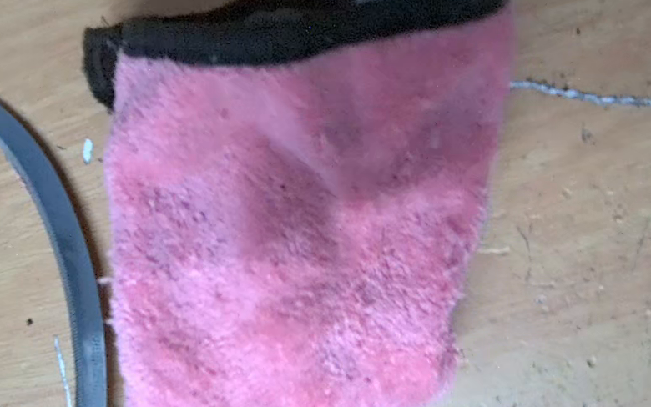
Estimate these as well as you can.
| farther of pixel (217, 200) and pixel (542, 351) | Pixel (542, 351). |
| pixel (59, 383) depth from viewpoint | 22 cm. |
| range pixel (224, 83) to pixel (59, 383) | 16 cm. |
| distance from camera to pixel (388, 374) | 17 cm. |
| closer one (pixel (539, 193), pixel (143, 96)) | Pixel (143, 96). |
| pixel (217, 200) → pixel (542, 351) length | 13 cm. |
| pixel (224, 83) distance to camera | 13 cm. |
